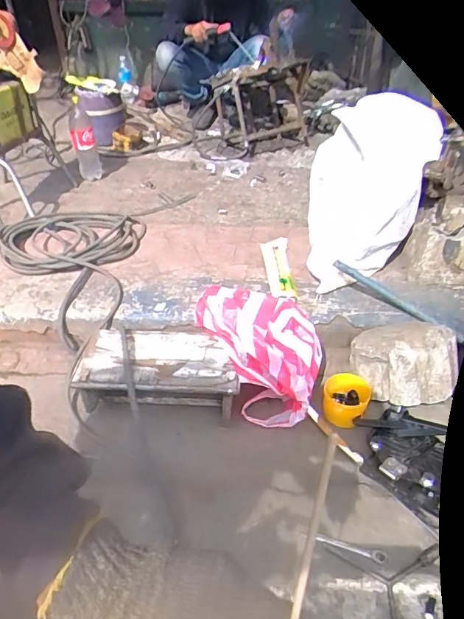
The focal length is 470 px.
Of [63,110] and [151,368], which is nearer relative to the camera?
[151,368]

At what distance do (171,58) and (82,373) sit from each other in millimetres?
1836

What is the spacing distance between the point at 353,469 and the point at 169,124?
6.939 ft

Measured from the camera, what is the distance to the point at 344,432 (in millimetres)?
1175

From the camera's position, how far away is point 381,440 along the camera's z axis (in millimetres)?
1117

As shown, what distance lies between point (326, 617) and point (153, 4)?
103.48 inches

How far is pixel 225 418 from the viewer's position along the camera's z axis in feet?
3.987

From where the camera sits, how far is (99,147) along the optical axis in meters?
2.237

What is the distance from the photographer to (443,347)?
3.963ft

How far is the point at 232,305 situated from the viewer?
1.236 metres

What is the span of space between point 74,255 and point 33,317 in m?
0.261

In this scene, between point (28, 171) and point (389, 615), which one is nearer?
point (389, 615)

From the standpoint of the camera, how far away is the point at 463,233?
53.99 inches

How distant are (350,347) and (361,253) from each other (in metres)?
0.282

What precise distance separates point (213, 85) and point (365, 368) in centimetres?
166.3

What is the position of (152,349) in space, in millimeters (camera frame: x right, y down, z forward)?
(-209, 106, 1238)

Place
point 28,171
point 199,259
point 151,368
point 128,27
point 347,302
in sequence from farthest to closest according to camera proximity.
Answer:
point 128,27, point 28,171, point 199,259, point 347,302, point 151,368

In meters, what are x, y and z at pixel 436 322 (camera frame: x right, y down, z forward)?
(0.572, 0.036, 1.315)

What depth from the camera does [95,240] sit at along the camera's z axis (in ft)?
5.323

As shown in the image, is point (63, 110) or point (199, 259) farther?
point (63, 110)

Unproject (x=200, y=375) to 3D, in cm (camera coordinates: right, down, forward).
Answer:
(-7.7, 16.1, 114.9)

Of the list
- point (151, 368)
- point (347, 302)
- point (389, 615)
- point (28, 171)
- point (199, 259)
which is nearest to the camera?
point (389, 615)

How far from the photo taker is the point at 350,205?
1.391 metres
